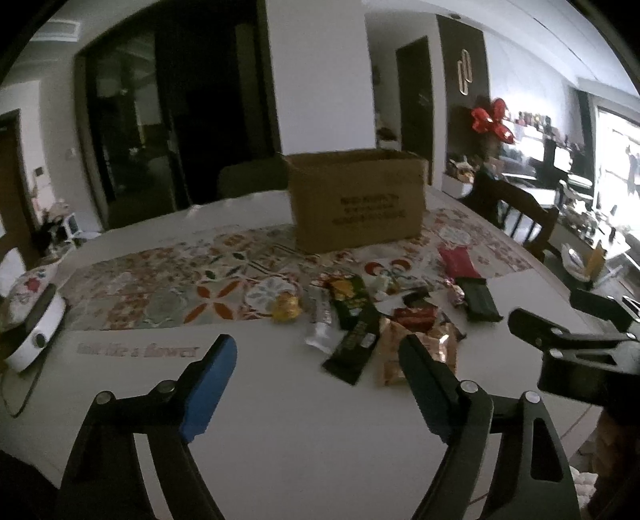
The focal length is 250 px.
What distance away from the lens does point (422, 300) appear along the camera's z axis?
289 millimetres

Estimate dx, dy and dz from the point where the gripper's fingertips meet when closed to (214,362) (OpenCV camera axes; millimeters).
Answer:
(-41, 2, -42)

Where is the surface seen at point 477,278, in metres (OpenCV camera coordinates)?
(0.233, 0.010, 0.305)

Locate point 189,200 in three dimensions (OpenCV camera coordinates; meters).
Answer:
(-0.920, -0.516, 1.546)

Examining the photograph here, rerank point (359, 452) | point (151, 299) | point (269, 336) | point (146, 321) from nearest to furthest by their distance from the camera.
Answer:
point (359, 452), point (269, 336), point (146, 321), point (151, 299)

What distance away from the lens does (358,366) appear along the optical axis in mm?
228

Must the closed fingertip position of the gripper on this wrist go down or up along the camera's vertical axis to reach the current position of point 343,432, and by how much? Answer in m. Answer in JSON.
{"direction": "down", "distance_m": 0.103}

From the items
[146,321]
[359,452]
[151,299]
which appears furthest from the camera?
[151,299]

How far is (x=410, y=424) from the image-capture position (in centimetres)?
17.5

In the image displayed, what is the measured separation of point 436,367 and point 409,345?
20mm

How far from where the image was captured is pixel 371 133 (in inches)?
53.40

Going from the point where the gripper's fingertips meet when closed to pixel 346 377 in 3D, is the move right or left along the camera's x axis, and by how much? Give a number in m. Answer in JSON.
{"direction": "right", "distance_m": 0.029}

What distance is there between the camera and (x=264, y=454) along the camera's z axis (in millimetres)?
164

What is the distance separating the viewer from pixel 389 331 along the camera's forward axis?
22.8 centimetres

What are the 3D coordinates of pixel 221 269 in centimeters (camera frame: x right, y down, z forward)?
(-16.8, -0.5, 41.1)

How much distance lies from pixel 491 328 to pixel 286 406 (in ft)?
0.830

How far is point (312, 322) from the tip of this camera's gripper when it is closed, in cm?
15.6

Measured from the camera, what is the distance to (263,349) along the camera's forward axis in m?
0.262

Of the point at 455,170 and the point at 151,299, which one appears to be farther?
the point at 455,170

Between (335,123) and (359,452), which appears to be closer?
(359,452)

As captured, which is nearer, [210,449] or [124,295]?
[210,449]

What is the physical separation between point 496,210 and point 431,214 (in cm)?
34.1

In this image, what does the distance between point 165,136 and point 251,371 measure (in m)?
1.731

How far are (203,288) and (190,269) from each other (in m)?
0.081

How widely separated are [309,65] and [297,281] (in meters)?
1.407

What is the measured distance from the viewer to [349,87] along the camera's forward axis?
117.1 cm

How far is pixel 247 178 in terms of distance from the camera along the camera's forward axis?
773mm
